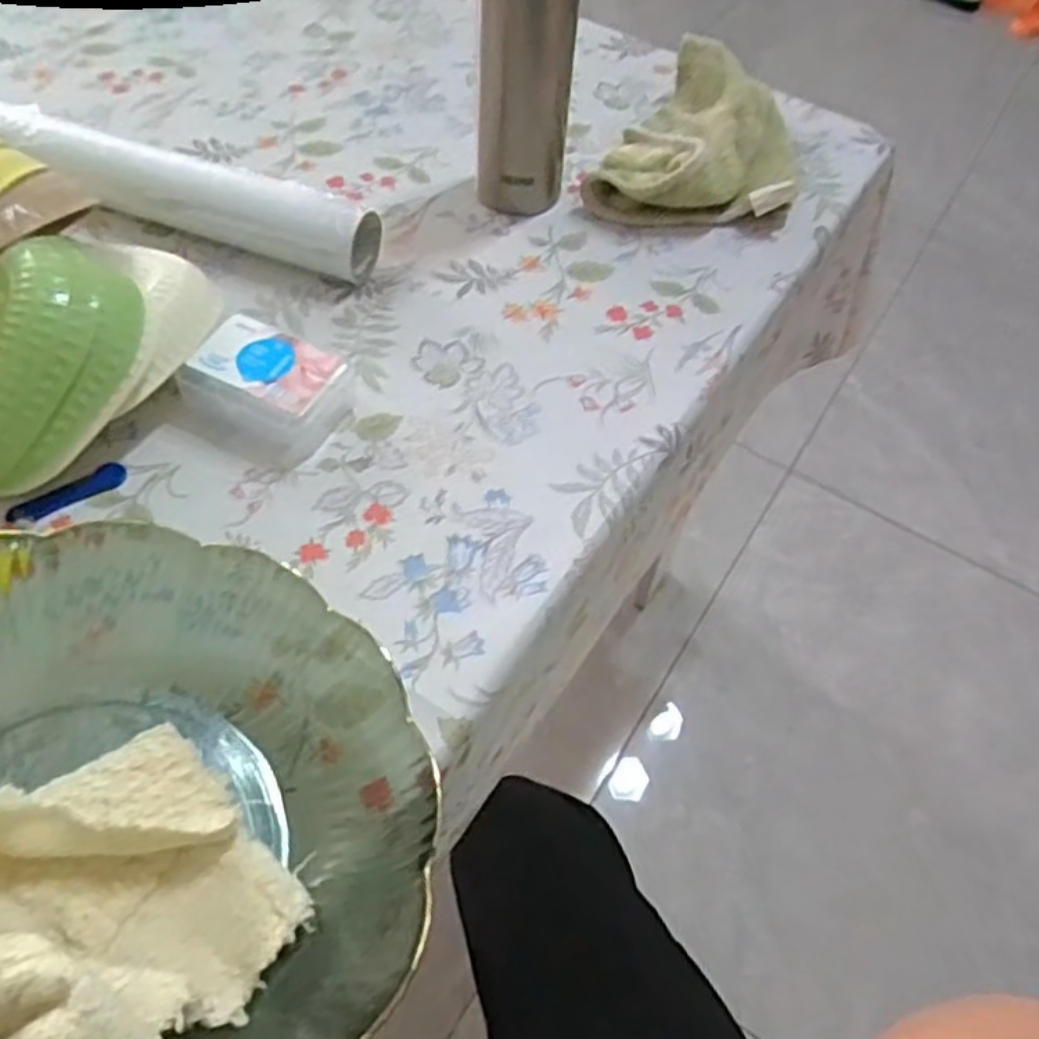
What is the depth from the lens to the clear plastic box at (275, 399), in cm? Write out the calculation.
Opposite edges: (190, 357), (337, 425)
Actual span across the view ≈ 9.4 cm
Span in the image = √((337 - 190)² + (425 - 357)²) = 162 px
Focal length ≈ 840 px
Depth = focal length · actual span / span in the image = 840 · 9.4 / 162 = 48.7 cm
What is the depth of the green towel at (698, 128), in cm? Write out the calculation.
Opposite edges: (582, 180), (797, 179)
Actual span across the view ≈ 16.6 cm
Span in the image = √((797 - 582)² + (180 - 179)²) = 215 px
Depth = focal length · actual span / span in the image = 840 · 16.6 / 215 = 64.9 cm
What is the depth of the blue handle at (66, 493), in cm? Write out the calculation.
Opposite edges: (6, 519), (126, 470)
Actual span across the view ≈ 7.0 cm
Span in the image = √((126 - 6)² + (519 - 470)²) = 130 px
Depth = focal length · actual span / span in the image = 840 · 7.0 / 130 = 45.2 cm
